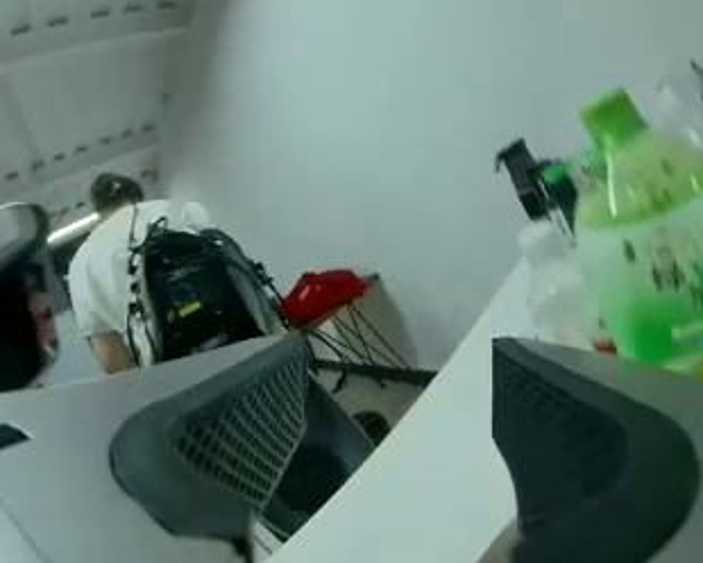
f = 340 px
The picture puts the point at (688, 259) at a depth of 12.6 cm.
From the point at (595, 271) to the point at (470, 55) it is 90.7 cm.
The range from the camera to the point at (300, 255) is 223.7 cm.
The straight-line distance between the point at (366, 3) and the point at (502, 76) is 55.9 cm.
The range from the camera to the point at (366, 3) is 90.0 cm.
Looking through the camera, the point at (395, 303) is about 176.4 cm away.
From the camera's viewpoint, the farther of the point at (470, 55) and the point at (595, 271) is the point at (470, 55).
